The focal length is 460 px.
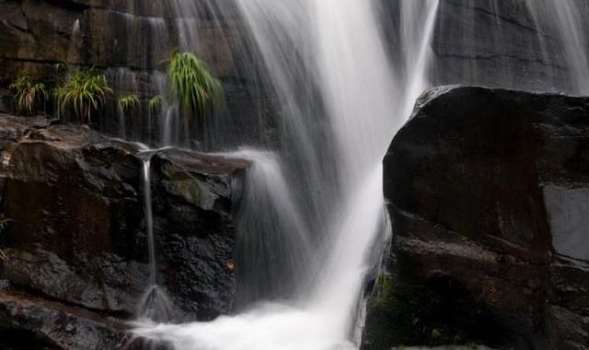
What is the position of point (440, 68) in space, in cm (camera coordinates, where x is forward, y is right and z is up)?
(870, 277, 202)

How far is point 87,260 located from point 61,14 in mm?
4609

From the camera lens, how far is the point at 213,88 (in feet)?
24.8

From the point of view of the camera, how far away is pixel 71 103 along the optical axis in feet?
24.1

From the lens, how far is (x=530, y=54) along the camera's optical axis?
9.35 m

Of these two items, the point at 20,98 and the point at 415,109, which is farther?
the point at 20,98

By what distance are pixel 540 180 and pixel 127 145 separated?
5404 mm

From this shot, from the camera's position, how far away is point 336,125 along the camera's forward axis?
26.5ft

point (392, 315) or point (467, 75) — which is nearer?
point (392, 315)

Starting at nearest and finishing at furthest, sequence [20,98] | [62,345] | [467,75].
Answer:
[62,345], [20,98], [467,75]

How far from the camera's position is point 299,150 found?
773 centimetres

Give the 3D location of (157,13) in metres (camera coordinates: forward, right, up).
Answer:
(8.14, -2.43, 2.87)

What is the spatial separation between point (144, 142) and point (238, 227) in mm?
2281

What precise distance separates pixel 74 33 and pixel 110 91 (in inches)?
52.8

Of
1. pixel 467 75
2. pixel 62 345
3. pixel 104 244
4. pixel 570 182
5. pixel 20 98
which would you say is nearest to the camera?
pixel 570 182

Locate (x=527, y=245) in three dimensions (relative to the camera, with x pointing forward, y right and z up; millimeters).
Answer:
(4160, 2116, -638)

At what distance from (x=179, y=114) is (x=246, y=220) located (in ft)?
7.22

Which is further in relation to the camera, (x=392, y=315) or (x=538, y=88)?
(x=538, y=88)

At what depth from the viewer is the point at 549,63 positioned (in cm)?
948

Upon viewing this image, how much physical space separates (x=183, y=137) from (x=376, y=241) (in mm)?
3545

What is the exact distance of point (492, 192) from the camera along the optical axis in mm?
4352

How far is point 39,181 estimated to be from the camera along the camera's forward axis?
5910 mm

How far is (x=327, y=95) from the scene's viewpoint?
830 cm
